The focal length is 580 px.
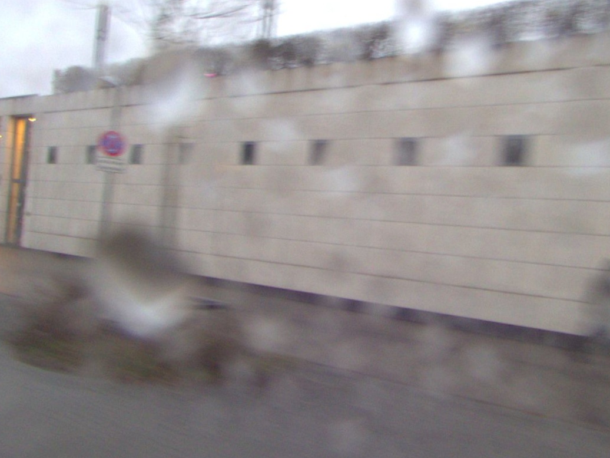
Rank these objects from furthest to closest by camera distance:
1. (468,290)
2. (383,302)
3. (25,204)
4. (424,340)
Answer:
(25,204), (383,302), (468,290), (424,340)

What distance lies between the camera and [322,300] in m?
13.8

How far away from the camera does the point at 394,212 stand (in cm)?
1289

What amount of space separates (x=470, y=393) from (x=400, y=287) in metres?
2.66

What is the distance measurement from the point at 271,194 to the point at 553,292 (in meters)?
7.52

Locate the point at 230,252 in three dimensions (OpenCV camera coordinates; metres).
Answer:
(-1.97, 0.62, 15.90)

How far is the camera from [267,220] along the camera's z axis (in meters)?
15.2

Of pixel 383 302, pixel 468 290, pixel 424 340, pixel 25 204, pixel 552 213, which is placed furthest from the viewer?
pixel 25 204

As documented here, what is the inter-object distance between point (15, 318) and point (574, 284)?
9.22 m

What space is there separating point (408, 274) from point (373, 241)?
1.18 meters

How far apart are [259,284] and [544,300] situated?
7256mm

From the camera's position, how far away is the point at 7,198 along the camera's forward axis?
23.9m

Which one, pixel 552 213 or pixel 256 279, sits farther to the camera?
pixel 256 279

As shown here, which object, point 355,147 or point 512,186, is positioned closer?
point 512,186

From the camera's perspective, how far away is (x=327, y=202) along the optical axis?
553 inches

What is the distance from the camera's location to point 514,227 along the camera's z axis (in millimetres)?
11208

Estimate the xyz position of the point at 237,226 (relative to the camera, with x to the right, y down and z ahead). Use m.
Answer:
(-1.78, -0.05, 15.90)

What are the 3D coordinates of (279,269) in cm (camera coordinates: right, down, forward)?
(-61, 99, 1477)

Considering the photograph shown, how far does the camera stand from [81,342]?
6.38 metres

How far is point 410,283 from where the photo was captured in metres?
12.5

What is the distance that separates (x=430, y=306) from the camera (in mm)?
12114

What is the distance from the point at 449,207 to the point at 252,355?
6983 millimetres

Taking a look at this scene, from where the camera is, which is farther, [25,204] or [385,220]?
[25,204]
